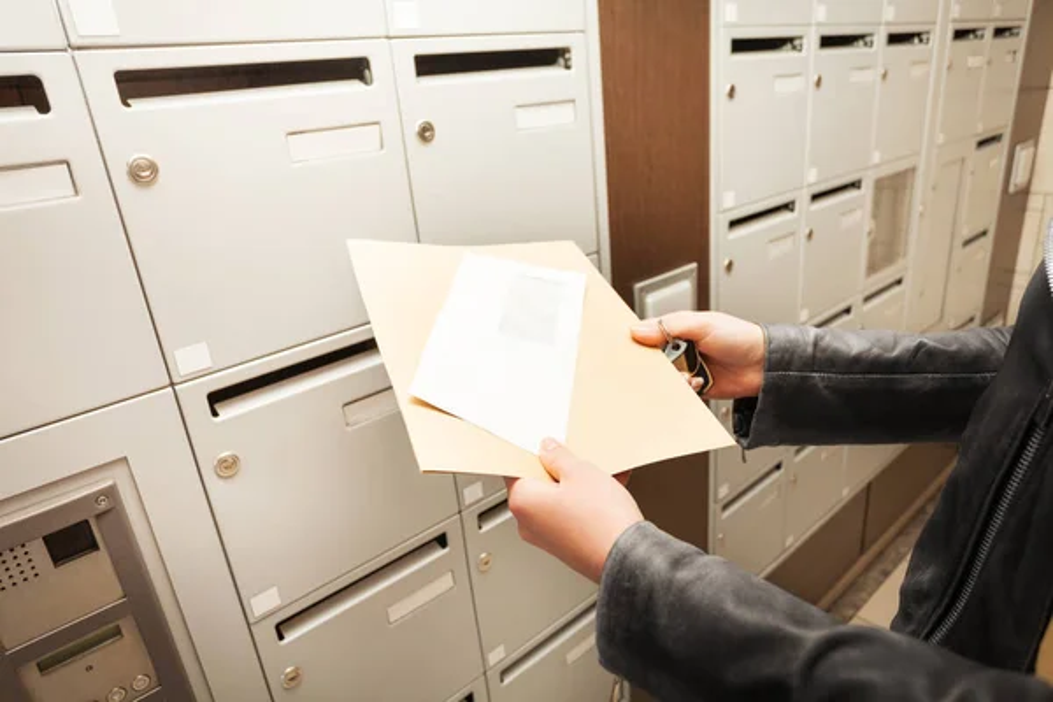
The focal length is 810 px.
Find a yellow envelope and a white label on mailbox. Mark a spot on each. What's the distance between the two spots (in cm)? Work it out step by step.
Yellow envelope: at (604, 378), depth ~ 72.0 cm
White label on mailbox: at (334, 143), depth ~ 74.8 cm
Offset in the image plane ~ 33.0 cm
Depth offset = 74.8 - 72.0 = 2.8 cm
Distance = sqrt(offset in the image plane**2 + depth offset**2) = sqrt(33.0**2 + 2.8**2) = 33.1 cm
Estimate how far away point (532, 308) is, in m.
0.749
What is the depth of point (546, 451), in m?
0.641
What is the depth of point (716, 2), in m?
1.046
